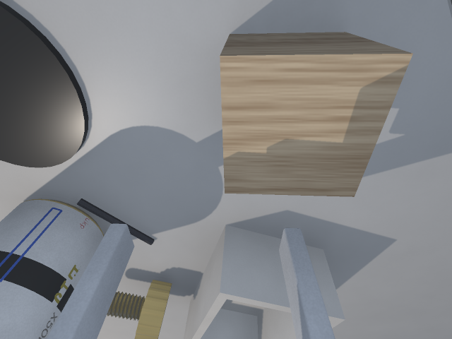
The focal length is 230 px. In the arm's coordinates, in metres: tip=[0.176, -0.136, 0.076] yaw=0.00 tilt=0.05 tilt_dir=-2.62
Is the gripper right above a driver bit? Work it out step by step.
Driver bit: at (114, 220)
Where the gripper would land: (214, 184)
Error right in the image ≈ -0.074 m
Error up in the image ≈ -0.036 m
Image right, in the arm's axes = (cos(yaw), sin(yaw)) = (cos(0.00), sin(0.00)) = (1.000, 0.000)
Image up, in the arm's axes = (-sin(yaw), cos(yaw)) = (0.000, 1.000)
Move = error right × image right + error up × image up = -0.074 × (1.000, 0.000) + (-0.036) × (0.000, 1.000) = (-0.074, -0.036) m
Goal = tip + move = (0.176, -0.136) + (-0.074, -0.036) = (0.102, -0.172) m
Distance to move = √((-0.074)² + (-0.036)²) = 0.082 m
Lined up (within 0.02 m)? 0.082 ≥ 0.02, so no
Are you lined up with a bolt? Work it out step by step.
Bolt: at (149, 310)
Where the gripper would land: (214, 184)
Error right in the image ≈ -0.051 m
Error up in the image ≈ -0.107 m
Image right, in the arm's axes = (cos(yaw), sin(yaw)) = (cos(0.00), sin(0.00)) = (1.000, 0.000)
Image up, in the arm's axes = (-sin(yaw), cos(yaw)) = (0.000, 1.000)
Move = error right × image right + error up × image up = -0.051 × (1.000, 0.000) + (-0.107) × (0.000, 1.000) = (-0.051, -0.107) m
Goal = tip + move = (0.176, -0.136) + (-0.051, -0.107) = (0.125, -0.243) m
Distance to move = √((-0.051)² + (-0.107)²) = 0.119 m
Lined up (within 0.02 m)? 0.119 ≥ 0.02, so no
